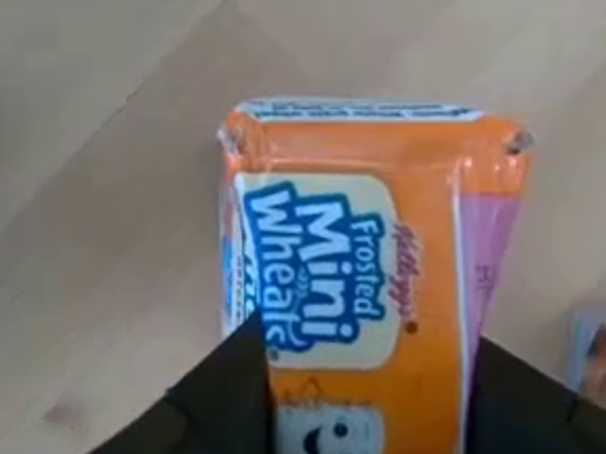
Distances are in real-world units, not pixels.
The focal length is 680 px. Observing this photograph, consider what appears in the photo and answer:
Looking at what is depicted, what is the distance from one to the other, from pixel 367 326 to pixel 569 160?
154 mm

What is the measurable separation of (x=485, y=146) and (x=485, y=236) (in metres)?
0.010

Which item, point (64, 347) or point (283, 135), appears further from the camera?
point (64, 347)

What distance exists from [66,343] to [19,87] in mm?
76

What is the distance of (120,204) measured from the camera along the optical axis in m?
0.198

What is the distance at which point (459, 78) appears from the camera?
20.3 centimetres

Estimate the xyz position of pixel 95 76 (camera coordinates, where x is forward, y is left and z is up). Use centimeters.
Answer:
(19.2, 5.9, 4.3)

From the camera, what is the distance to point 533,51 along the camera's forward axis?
20.4 cm

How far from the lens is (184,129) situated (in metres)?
0.197

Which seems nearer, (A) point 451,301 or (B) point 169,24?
(A) point 451,301

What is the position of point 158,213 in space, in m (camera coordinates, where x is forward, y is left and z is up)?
(0.199, 0.042, 0.004)

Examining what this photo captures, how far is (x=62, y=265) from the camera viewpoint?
7.82 inches

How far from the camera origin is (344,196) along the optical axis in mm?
76

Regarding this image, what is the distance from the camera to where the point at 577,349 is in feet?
0.696

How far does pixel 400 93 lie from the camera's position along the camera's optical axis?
0.202 m

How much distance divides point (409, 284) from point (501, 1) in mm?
151

